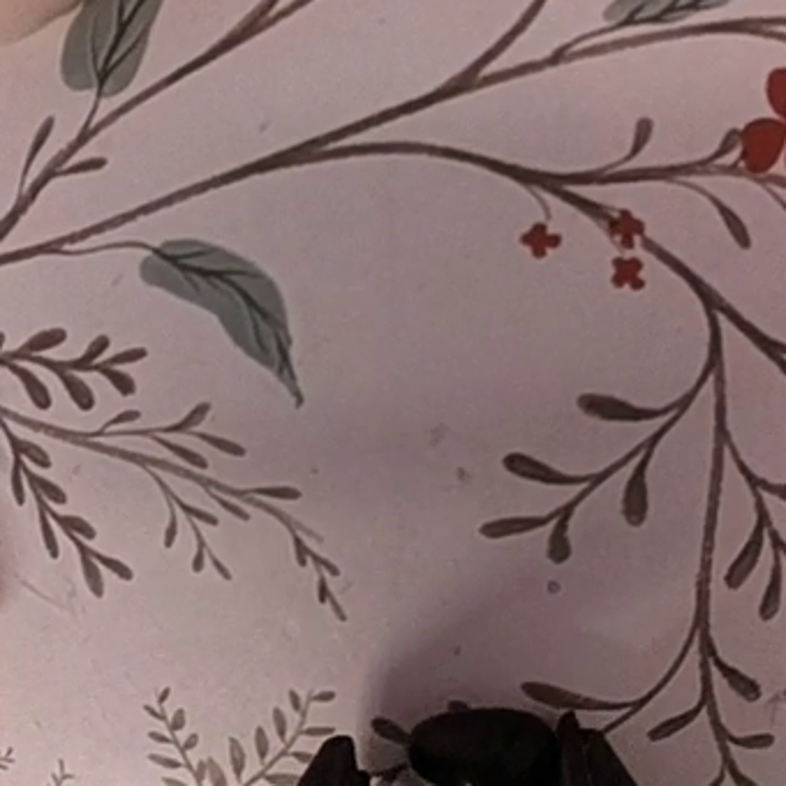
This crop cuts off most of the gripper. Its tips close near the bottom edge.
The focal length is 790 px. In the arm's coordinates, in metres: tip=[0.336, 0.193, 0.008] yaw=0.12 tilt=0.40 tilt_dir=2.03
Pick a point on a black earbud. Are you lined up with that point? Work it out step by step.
Black earbud: pixel (491, 759)
Spot straight below the gripper: (461, 765)
Gap right in the image ≈ 0.004 m
Gap up in the image ≈ 0.002 m
Image right, in the arm's axes = (cos(yaw), sin(yaw)) = (cos(0.12), sin(0.12)) = (0.993, 0.120)
Image up, in the arm's axes = (-sin(yaw), cos(yaw)) = (-0.120, 0.993)
Move = gap right × image right + gap up × image up = 0.004 × (0.993, 0.120) + 0.002 × (-0.120, 0.993) = (0.004, 0.002) m
New position = tip + move = (0.336, 0.193) + (0.004, 0.002) = (0.340, 0.195) m
Distance to move = √(0.004² + 0.002²) = 0.004 m
Lined up (within 0.02 m)? 0.004 < 0.02, so yes
